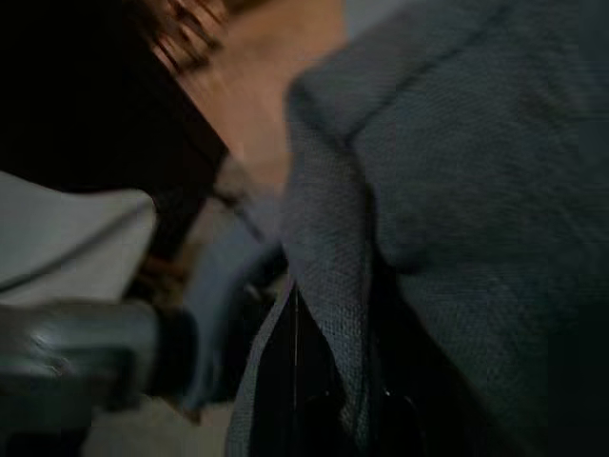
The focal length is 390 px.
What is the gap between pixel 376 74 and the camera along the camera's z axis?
0.085 m

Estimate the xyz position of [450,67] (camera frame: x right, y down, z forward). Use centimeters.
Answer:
(2.8, -3.1, 7.6)

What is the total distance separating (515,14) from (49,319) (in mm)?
220

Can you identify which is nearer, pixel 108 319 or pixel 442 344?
pixel 442 344

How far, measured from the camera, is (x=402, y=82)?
0.266 ft

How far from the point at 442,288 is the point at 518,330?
1.5cm

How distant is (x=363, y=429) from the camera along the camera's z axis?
65 mm

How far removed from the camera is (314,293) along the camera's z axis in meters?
0.073

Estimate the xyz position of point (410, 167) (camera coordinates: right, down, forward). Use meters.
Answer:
(0.021, -0.011, 0.078)

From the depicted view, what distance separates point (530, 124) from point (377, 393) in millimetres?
53

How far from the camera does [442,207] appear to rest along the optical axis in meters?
0.074

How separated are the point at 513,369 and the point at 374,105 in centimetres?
5.9

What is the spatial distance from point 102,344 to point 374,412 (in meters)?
0.173

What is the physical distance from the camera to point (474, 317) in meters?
0.072

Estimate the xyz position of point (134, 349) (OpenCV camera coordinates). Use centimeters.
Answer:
(-8.6, 6.3, 19.4)

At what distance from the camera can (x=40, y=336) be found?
0.184 meters

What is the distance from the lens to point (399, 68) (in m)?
0.083

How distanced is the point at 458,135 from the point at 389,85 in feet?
0.064

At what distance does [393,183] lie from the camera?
0.261 feet
